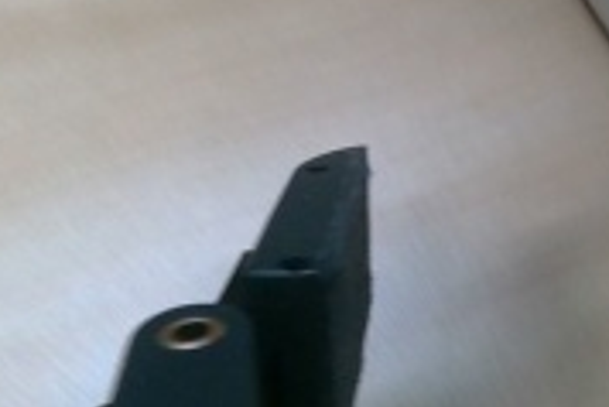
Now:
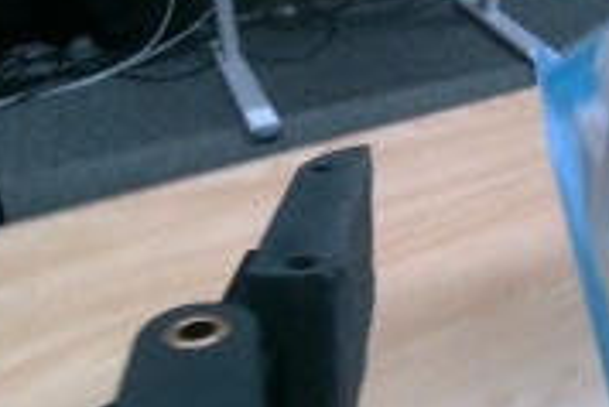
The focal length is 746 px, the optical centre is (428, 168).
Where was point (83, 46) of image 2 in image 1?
out of view
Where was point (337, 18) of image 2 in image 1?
out of view
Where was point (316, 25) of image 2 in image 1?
out of view
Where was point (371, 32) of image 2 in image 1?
out of view
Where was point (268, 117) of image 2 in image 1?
out of view
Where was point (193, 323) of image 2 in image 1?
on the gripper
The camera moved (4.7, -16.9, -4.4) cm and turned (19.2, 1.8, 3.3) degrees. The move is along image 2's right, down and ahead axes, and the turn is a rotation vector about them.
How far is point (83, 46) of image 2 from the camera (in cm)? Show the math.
Same point in image 1: out of view, so can't triangulate
Depth: about 192.0 cm
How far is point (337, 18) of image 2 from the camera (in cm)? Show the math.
Same point in image 1: out of view, so can't triangulate
Depth: about 210.3 cm
